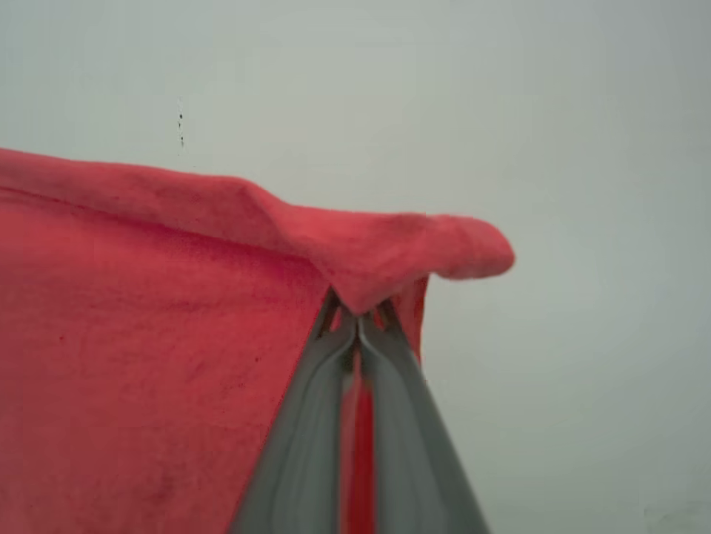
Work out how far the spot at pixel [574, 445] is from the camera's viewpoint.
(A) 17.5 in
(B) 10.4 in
(A)
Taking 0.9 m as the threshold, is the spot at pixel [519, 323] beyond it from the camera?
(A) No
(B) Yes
(A)
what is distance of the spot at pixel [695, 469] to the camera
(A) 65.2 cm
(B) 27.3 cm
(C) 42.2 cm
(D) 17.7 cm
(C)
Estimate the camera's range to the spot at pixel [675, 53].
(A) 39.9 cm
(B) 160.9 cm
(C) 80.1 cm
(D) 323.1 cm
(A)
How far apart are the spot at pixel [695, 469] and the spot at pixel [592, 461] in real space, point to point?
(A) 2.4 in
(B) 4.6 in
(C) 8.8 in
(B)
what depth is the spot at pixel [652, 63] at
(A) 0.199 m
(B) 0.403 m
(B)
